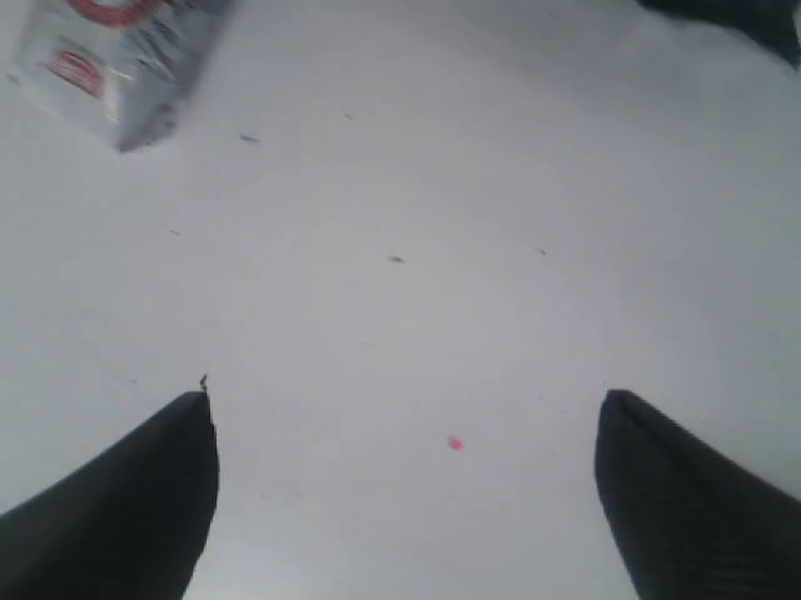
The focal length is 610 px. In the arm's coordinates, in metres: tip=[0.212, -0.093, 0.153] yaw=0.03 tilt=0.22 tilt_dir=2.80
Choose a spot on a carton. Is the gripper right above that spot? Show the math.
Carton: pixel (113, 61)
Going straight down, the gripper lands at: (474, 257)
Gap right in the image ≈ -0.120 m
Gap up in the image ≈ 0.075 m
Image right, in the arm's axes = (cos(yaw), sin(yaw)) = (cos(0.03), sin(0.03)) = (1.000, 0.030)
Image up, in the arm's axes = (-sin(yaw), cos(yaw)) = (-0.030, 1.000)
Move = gap right × image right + gap up × image up = -0.120 × (1.000, 0.030) + 0.075 × (-0.030, 1.000) = (-0.122, 0.071) m
Goal = tip + move = (0.212, -0.093) + (-0.122, 0.071) = (0.090, -0.022) m
Distance to move = √((-0.122)² + 0.071²) = 0.141 m
Lined up (within 0.02 m)? 0.141 ≥ 0.02, so no
